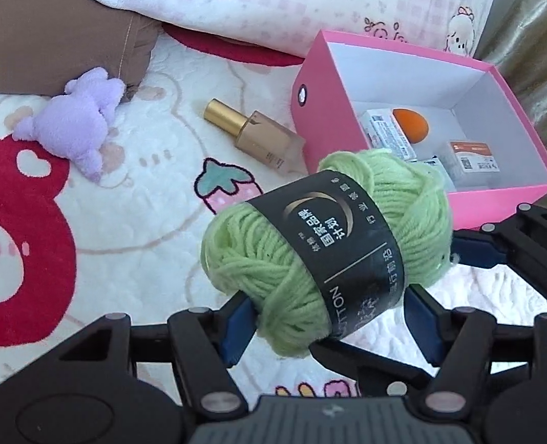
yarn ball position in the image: 327,250
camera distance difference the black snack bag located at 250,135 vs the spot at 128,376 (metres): Not found
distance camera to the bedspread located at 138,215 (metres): 0.331
